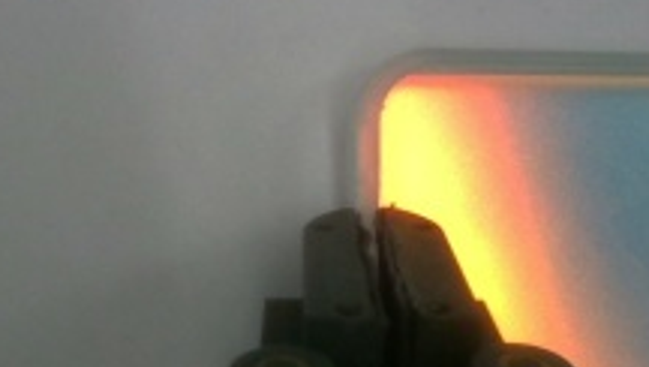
The spot at pixel (142, 332) is less than 5.6 inches from camera, true? (Y/N)
Answer:
Y
Determine the distance from the spot at pixel (76, 218) to the rim there at pixel (371, 227). Measure in inches. Reply in plain English.
Answer:
~1.9 inches
I'd like to know the distance between the spot at pixel (106, 317) and the spot at pixel (434, 139). Measure in inches. Reply in plain English.
Answer:
My estimate is 2.4 inches.
